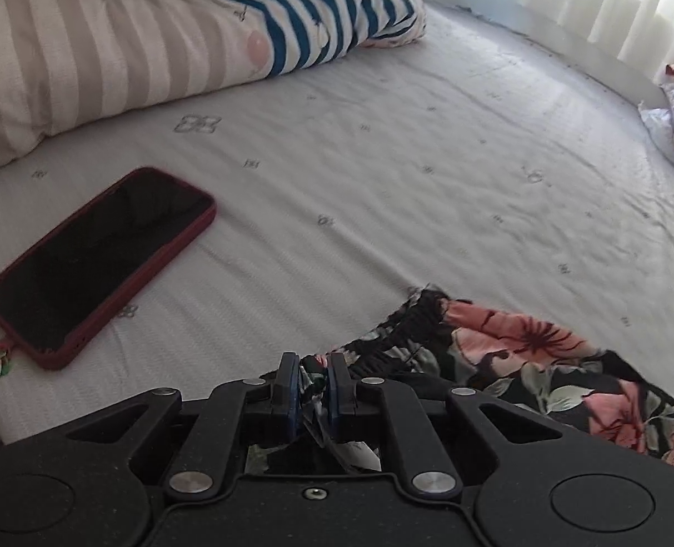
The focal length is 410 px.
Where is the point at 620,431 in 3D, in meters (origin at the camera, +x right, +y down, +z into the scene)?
(0.183, 0.103, 0.206)

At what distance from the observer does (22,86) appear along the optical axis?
22.2 cm

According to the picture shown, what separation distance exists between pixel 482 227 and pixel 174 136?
0.28 m

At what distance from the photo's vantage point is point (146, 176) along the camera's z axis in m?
0.28

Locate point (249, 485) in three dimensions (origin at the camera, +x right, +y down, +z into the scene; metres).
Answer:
(-0.014, 0.034, 0.059)

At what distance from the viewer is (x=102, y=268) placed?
0.714 feet

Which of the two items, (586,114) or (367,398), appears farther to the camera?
(586,114)

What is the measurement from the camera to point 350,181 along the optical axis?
0.35 m

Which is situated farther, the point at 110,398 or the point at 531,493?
the point at 110,398

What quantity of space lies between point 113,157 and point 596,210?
538mm

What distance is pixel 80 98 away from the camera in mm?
272

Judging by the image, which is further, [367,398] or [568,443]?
[367,398]

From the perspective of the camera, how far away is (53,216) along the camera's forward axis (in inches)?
9.66

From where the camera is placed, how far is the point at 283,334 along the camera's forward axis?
0.761 feet

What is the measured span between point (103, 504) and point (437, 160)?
42.0cm

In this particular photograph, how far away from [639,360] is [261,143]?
15.43 inches

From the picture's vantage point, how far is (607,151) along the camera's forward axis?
0.65m

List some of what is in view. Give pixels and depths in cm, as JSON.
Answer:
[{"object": "red-cased phone", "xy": [100, 261], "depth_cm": 22.1}, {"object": "floral pants", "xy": [556, 356], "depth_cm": 23.3}]
